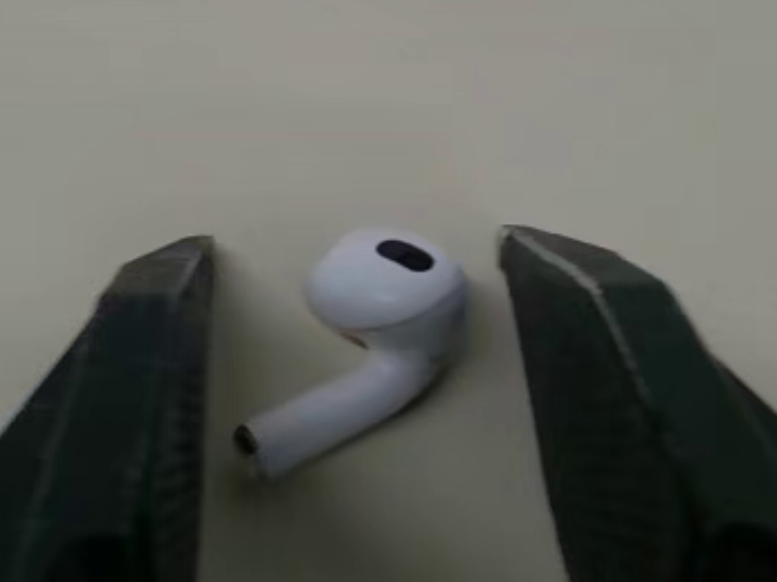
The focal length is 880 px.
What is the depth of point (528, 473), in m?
0.09
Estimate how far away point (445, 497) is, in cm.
9.1
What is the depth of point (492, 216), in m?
0.10
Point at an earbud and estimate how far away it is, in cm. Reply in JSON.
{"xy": [382, 288], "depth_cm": 9.4}
